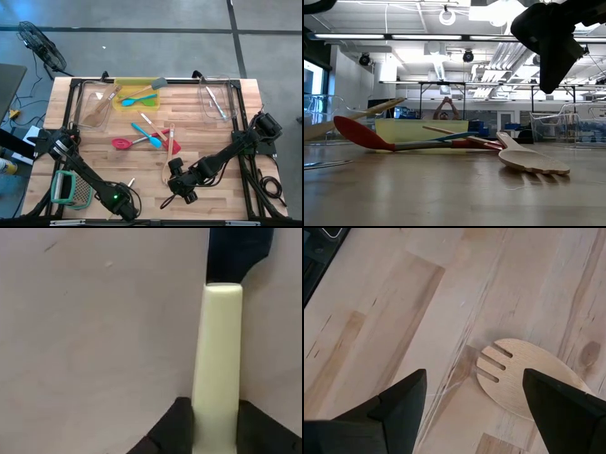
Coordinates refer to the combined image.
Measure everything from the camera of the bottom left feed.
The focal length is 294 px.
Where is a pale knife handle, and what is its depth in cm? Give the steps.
Position in the image: (215, 377)
Endpoints: (191, 401), (238, 402)
Span in pixels = sqrt((238 - 191)^2 + (402 - 401)^2) = 47 px
True span: about 1.4 cm
Distance = focal length * true span / span in pixels = 294 * 1.4 / 47 = 8.8 cm
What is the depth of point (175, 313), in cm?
8.4
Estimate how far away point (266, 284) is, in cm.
8.1
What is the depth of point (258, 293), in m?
0.082
